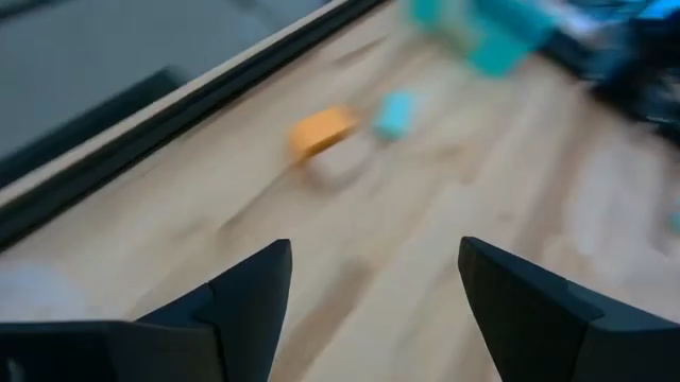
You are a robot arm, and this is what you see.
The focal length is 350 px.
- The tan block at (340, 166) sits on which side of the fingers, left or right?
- Left.
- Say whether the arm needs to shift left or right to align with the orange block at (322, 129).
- Left.
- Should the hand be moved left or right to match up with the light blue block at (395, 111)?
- Right.
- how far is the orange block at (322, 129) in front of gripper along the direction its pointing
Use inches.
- 9.4 inches.
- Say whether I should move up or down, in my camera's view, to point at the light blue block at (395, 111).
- Up.
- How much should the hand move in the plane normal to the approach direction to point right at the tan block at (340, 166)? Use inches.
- Left 0.5 inches, down 1.2 inches.
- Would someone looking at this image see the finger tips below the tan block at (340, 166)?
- Yes.
